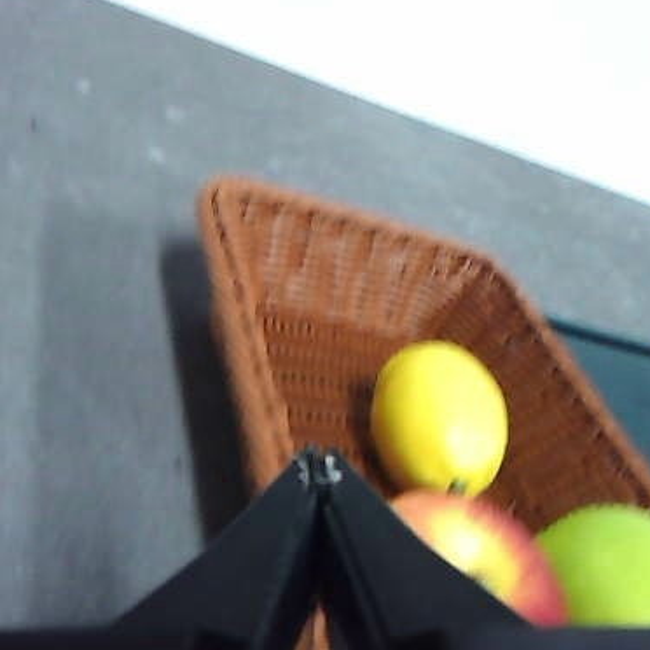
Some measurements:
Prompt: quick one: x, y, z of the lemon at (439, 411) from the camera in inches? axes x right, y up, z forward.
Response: 1.9, -1.5, 12.8

